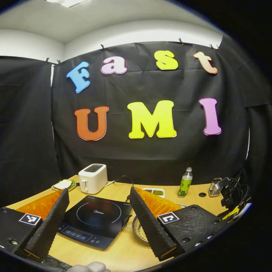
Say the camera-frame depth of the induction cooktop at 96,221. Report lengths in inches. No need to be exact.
Roughly 14in.
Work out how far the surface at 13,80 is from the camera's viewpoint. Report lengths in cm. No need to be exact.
Its depth is about 52cm.
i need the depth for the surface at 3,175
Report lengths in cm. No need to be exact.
About 44cm from the camera.
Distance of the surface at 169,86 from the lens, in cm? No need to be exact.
Estimated at 81cm.
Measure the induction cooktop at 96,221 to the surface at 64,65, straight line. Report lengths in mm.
Around 1497mm.
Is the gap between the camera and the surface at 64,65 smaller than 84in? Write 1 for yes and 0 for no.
1
